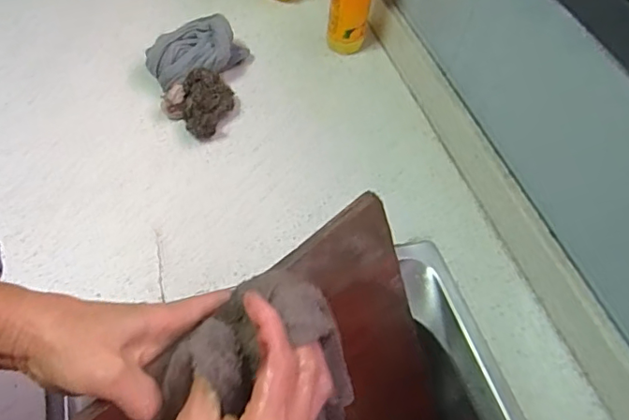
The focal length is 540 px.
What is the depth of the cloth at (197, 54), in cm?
73.9
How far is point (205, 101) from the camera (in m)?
0.655
